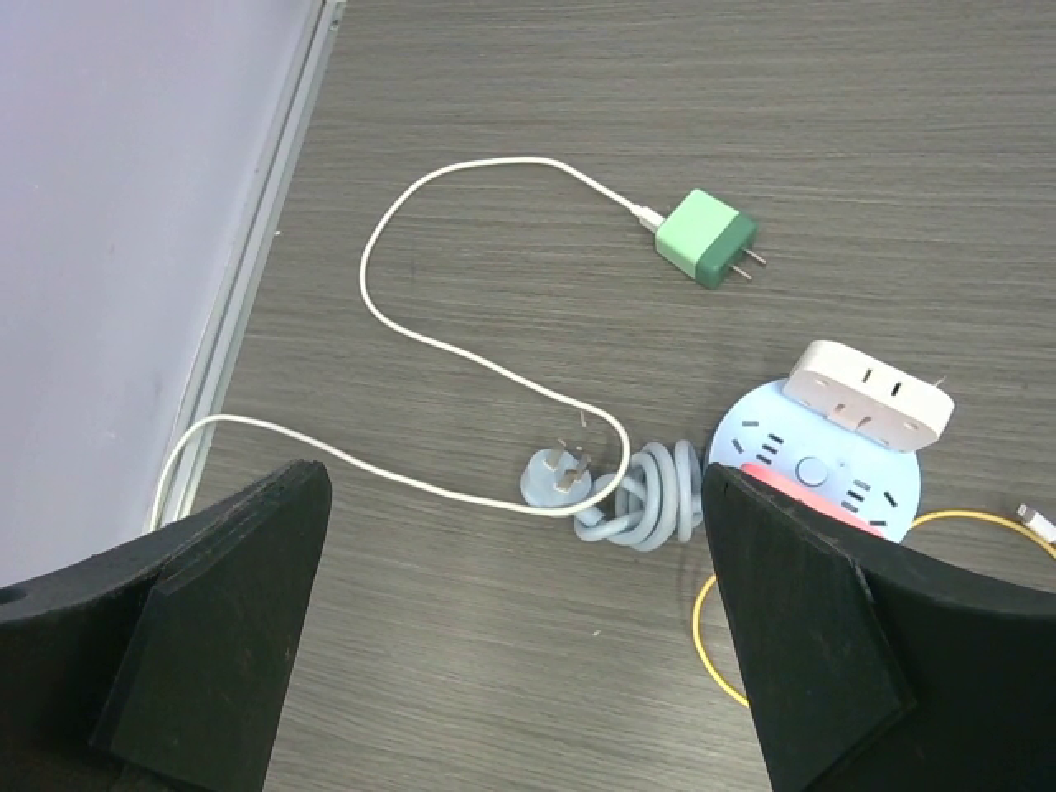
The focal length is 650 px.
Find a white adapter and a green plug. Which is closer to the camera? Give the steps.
White adapter: at (863, 395), depth ~ 27.2 cm
Green plug: at (705, 235), depth ~ 36.7 cm
Comparison: 27.2 < 36.7
Closer: white adapter
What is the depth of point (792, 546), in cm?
10.0
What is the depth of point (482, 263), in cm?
42.1
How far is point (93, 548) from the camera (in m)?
0.431
